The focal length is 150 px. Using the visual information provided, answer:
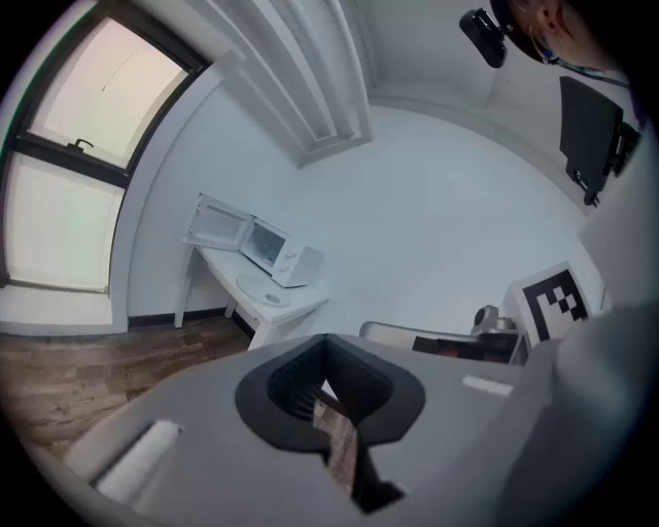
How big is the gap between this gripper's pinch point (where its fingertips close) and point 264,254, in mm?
849

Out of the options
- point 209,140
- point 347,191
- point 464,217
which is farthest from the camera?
point 347,191

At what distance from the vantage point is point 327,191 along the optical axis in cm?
116.3

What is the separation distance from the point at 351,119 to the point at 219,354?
84.03 inches

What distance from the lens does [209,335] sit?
1000mm

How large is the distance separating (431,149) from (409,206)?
559 millimetres

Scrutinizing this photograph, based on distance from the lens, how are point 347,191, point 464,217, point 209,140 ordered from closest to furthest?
1. point 209,140
2. point 464,217
3. point 347,191

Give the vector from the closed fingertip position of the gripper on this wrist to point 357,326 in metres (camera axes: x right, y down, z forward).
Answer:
(0.188, 0.371, 0.839)

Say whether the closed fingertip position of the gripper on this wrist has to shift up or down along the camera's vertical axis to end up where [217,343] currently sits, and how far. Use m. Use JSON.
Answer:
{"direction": "down", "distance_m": 0.589}

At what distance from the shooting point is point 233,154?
0.779 m

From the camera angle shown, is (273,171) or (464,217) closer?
(464,217)

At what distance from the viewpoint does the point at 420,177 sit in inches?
36.37

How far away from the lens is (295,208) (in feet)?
4.100

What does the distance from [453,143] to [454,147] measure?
4.8 cm

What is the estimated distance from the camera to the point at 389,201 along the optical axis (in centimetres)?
98.4

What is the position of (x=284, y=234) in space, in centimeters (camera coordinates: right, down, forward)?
(-23.0, -14.6, 81.6)

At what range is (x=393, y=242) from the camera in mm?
943

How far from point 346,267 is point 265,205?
0.839 meters

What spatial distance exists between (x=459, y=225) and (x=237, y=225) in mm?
1369

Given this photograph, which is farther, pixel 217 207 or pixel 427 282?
pixel 427 282

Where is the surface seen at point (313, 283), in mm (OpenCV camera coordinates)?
(-99, 160, 1095)

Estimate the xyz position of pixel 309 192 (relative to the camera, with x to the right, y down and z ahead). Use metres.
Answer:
(-0.149, -0.567, 1.222)

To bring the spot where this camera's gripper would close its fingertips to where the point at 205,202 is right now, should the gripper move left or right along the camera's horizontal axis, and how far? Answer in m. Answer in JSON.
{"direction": "left", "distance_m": 0.572}

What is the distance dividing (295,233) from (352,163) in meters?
0.738

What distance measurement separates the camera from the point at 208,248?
717 millimetres

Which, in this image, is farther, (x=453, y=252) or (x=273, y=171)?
(x=273, y=171)

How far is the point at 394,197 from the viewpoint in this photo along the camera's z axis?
38.36 inches
